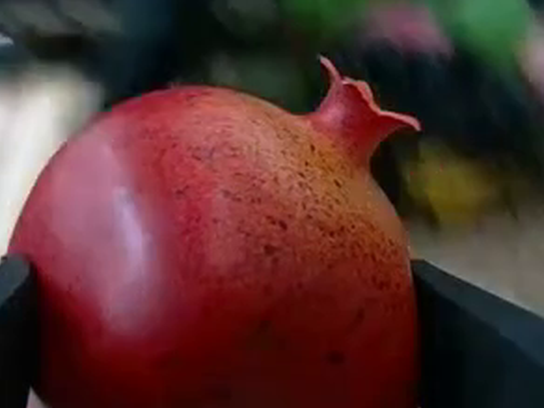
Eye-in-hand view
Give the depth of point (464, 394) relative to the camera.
9.0 centimeters.
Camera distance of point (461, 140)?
35.9 centimeters.
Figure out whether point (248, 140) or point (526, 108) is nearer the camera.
Point (248, 140).
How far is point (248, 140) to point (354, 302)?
2.8 centimeters.
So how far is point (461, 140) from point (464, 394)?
28.7 centimeters.
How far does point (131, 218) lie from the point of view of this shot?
8.5 centimeters.
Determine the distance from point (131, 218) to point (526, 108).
29.9 centimeters.
